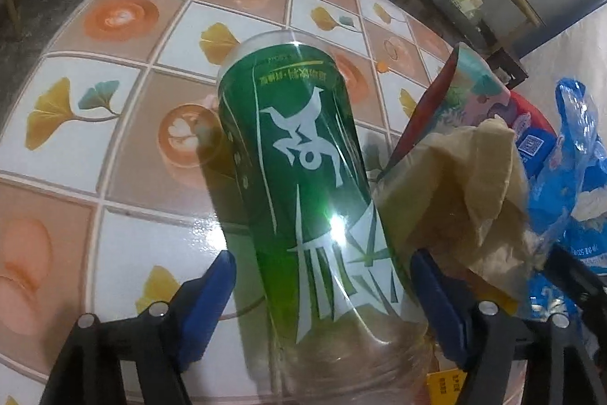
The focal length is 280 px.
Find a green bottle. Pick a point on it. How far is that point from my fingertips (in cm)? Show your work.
Where the fingertips would meet: pixel (324, 257), depth ~ 13.1 cm
Green bottle: pixel (349, 328), depth ~ 9.1 cm
Ahead = object depth - fingertip depth = 9.1 - 13.1 = -4.0 cm
Right of the fingertips ~ 0.9 cm
Down from the fingertips ~ 1.7 cm
Total distance = sqrt(ahead**2 + right**2 + down**2) = sqrt((-4.0)**2 + 0.9**2 + 1.7**2) = 4.4 cm
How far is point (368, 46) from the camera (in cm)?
29.4
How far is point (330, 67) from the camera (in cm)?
12.5
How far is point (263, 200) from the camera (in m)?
0.11
